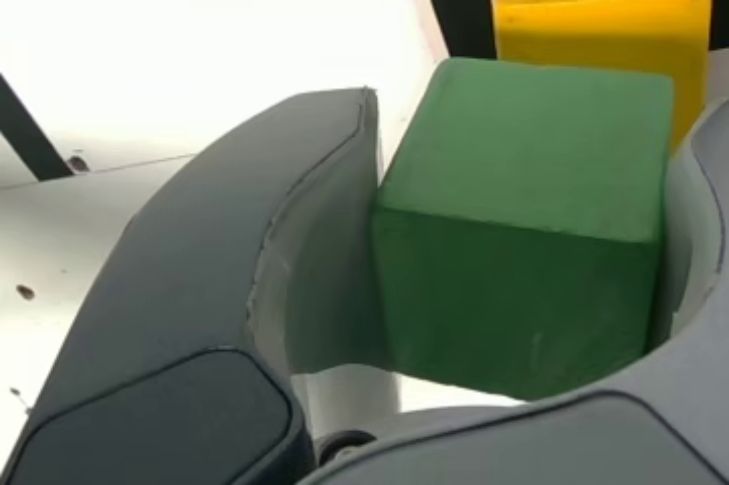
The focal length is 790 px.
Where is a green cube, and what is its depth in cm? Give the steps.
Location: (515, 221)
Edges: (372, 217), (660, 241)
Apparent span = sqrt((660 - 372)^2 + (241 - 217)^2) = 289 px
Real span: about 3.7 cm
Depth = focal length * real span / apparent span = 790 * 3.7 / 289 = 10.1 cm
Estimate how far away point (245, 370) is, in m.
0.073
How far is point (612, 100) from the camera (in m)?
0.118
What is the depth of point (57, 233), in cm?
35.3
